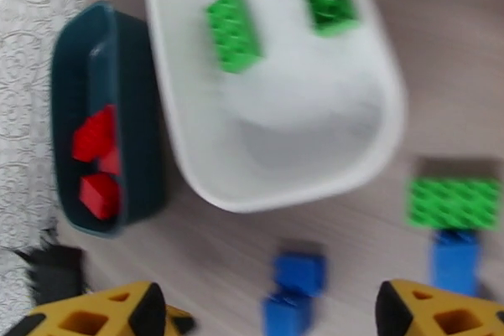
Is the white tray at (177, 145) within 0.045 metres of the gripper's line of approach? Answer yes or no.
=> no
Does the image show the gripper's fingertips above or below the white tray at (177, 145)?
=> below
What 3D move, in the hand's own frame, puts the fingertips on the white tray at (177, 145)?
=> left: 0.074 metres / down: 0.042 metres / forward: 0.159 metres
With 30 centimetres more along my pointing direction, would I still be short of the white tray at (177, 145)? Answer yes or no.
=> no
